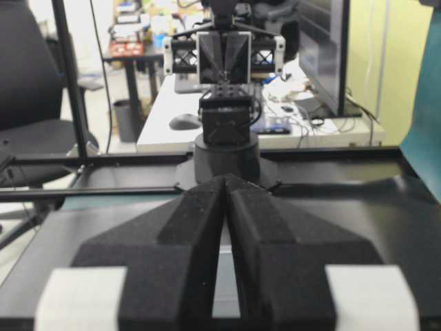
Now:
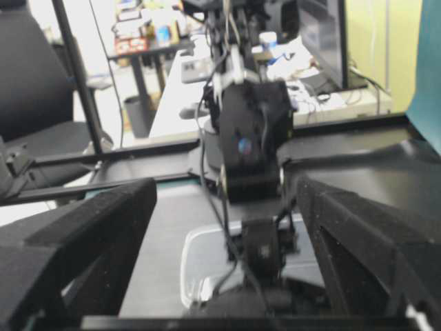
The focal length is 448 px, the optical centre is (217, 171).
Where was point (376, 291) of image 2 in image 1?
on the gripper
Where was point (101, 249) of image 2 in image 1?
on the gripper
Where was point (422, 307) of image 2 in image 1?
on the gripper
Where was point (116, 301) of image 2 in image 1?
on the gripper
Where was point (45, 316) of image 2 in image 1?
on the gripper
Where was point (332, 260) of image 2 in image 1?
on the gripper
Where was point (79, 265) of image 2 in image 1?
on the gripper
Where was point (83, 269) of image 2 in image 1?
on the gripper
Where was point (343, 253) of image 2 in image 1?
on the gripper
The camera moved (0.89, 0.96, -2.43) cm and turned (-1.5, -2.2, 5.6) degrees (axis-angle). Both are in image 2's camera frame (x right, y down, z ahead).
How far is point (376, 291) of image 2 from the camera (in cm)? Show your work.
Same point in image 1: it moves with the camera, so can't triangulate
Estimated depth ~ 11.8 cm
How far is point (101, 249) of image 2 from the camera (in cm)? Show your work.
Same point in image 1: it moves with the camera, so can't triangulate
Estimated depth ~ 11.0 cm
